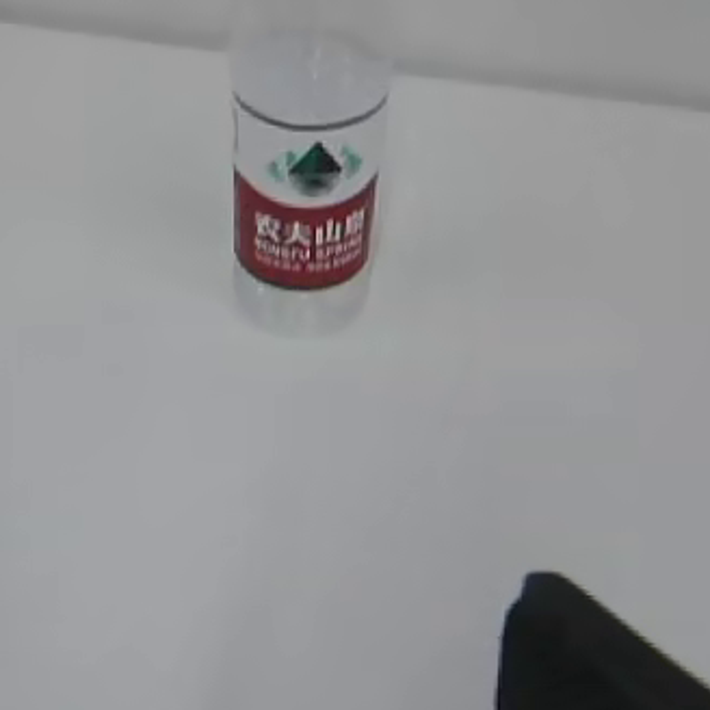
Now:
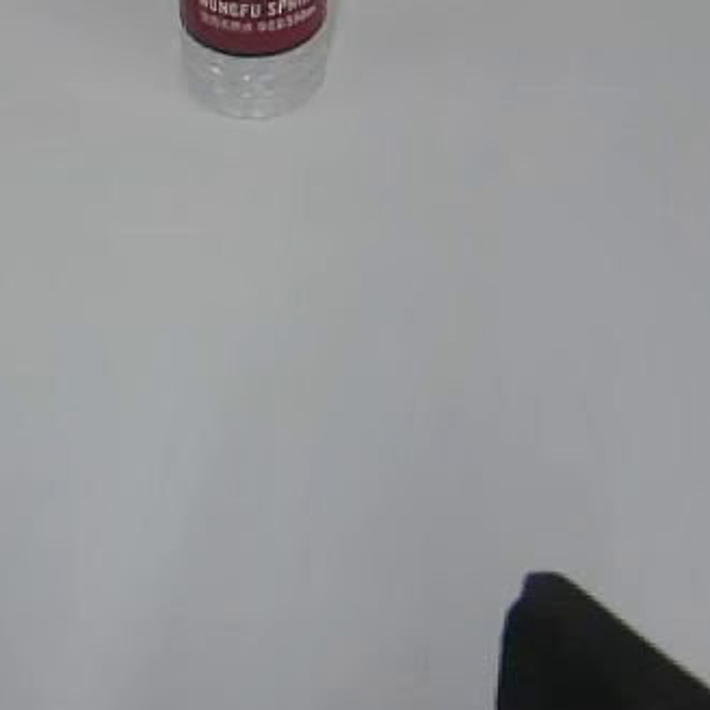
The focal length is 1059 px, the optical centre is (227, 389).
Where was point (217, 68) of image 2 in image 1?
[267, 297]
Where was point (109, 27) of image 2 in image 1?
[168, 246]
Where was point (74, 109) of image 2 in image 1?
[134, 324]
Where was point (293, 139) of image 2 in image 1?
[335, 362]
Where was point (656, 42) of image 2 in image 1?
[677, 282]
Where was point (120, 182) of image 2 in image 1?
[173, 397]
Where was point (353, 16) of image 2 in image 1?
[394, 245]
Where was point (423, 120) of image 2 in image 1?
[457, 348]
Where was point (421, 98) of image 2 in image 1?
[455, 327]
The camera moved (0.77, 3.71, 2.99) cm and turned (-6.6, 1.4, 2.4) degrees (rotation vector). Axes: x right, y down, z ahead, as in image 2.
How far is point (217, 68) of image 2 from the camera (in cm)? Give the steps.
Same point in image 1: (267, 297)
Lens distortion: small
With the camera's turn undone = (267, 297) rotated by (6.6, -1.4, -2.4) degrees = (235, 171)
Disparity in y = 171 - 68 = 103 px
Pixels from centre = 171 - 389 = -218 px
Depth = (focal length * move down - pixels from centre * move ahead) / disparity = (1059 * 3.71 - (-218) * 2.99) / 103 = (3928.89 - (-651.82)) / 103 = 4580.71 / 103 = 44.5 cm
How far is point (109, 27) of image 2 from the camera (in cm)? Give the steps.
Same point in image 1: (168, 246)
Lens distortion: small
With the camera's turn undone = (168, 246) rotated by (6.6, -1.4, -2.4) degrees = (132, 122)
Disparity in y = 122 - 27 = 95 px
Pixels from centre = 122 - 389 = -267 px
Depth = (focal length * move down - pixels from centre * move ahead) / disparity = (1059 * 3.71 - (-267) * 2.99) / 95 = (3928.89 - (-798.33)) / 95 = 4727.22 / 95 = 49.8 cm
